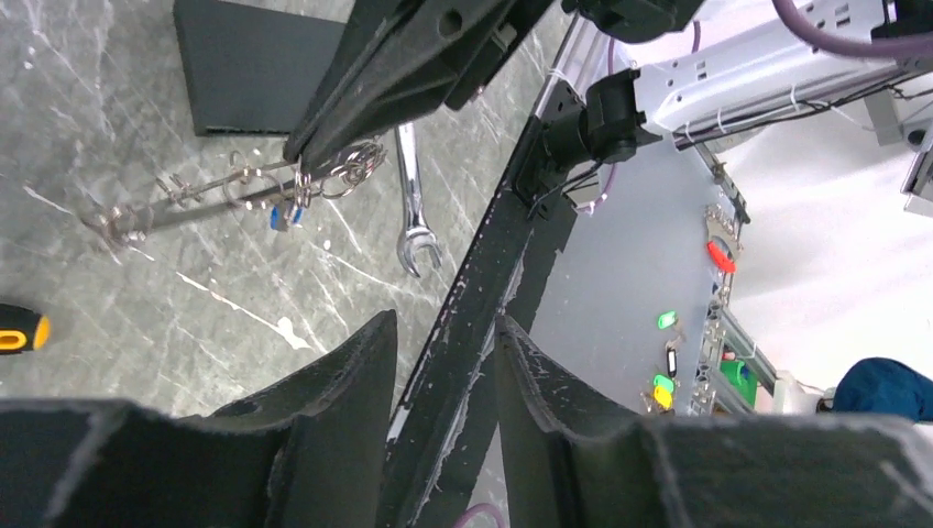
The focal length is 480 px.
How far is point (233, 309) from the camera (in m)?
0.37
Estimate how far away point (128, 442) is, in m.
0.03
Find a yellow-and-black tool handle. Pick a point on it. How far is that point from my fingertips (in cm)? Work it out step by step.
Where the fingertips would meet: pixel (445, 322), depth ≈ 14.9 cm
Yellow-and-black tool handle: pixel (24, 325), depth ≈ 27.2 cm
Ahead = object depth − fingertip depth = 27.2 − 14.9 = 12.3 cm
Right of the fingertips ≈ -24.9 cm
Down from the fingertips ≈ 1.6 cm
Total distance = √(ahead² + right² + down²) = √(12.3² + (-24.9)² + 1.6²) = 27.8 cm
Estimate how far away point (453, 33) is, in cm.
17.0
